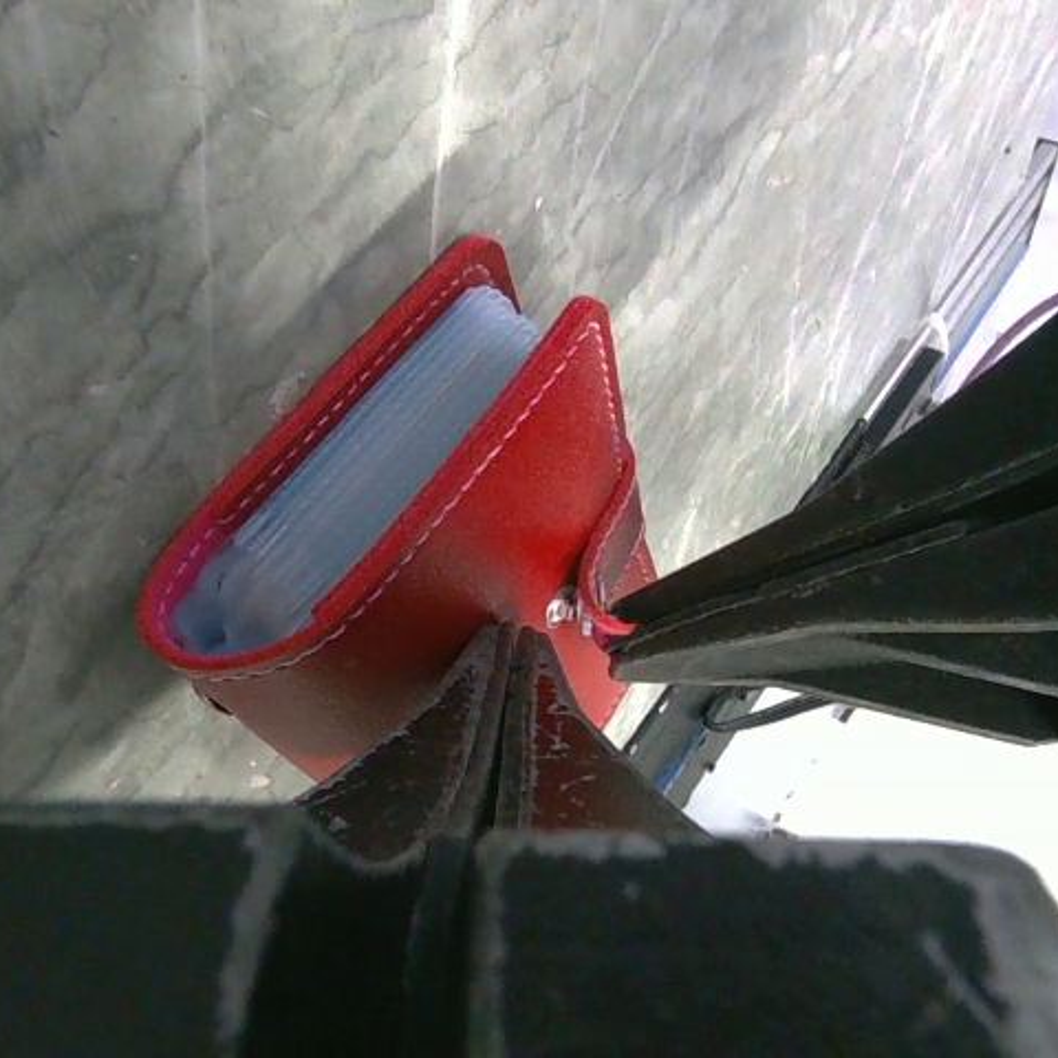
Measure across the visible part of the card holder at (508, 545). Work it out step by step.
Actual span ≈ 6.9 cm
Edges: (274, 743), (618, 391)
Apparent span = √((618 − 274)² + (743 − 391)²) = 492 px
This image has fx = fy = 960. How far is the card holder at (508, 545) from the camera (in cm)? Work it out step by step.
Depth = focal length × actual span ÷ apparent span = 960 × 6.9 ÷ 492 = 13.5 cm
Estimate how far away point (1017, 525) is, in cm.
12.0
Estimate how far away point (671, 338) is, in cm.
22.0
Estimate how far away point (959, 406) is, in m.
0.128
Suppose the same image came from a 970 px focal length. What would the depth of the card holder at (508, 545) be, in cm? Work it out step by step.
Depth = focal length × actual span ÷ apparent span = 970 × 6.9 ÷ 492 = 13.6 cm
